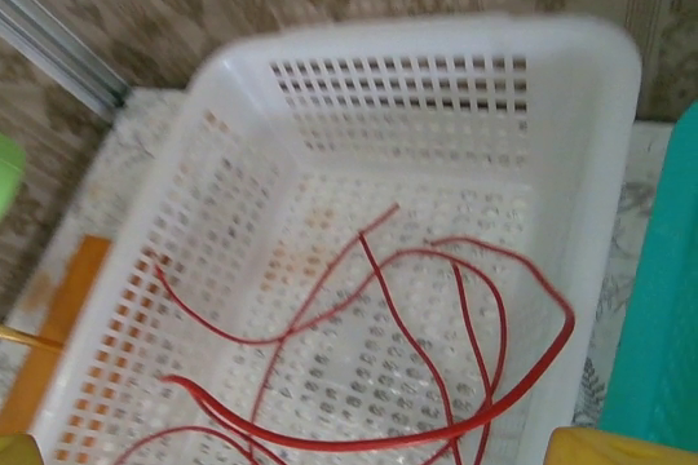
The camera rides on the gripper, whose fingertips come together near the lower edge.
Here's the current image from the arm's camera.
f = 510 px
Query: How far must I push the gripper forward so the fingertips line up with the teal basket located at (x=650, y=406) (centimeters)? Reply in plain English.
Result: Moving straight along its axis, the tool tip reaches the level of the teal basket located at (x=650, y=406) after 6.4 centimeters.
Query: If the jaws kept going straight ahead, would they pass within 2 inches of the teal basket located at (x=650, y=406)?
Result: no
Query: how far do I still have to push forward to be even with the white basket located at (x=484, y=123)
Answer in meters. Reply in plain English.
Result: Along the tool axis, the white basket located at (x=484, y=123) sits beyond the tool tip by 0.240 meters.
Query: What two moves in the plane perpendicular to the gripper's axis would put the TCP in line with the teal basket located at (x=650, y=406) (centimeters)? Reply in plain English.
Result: The alignment correction needed for the teal basket located at (x=650, y=406) in the gripper's own frame is 12.4 centimeters right and 4.5 centimeters down.
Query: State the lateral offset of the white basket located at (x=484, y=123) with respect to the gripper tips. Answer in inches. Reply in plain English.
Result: The left/right gap between the gripper fingers and the white basket located at (x=484, y=123) measures 4.7 inches right.
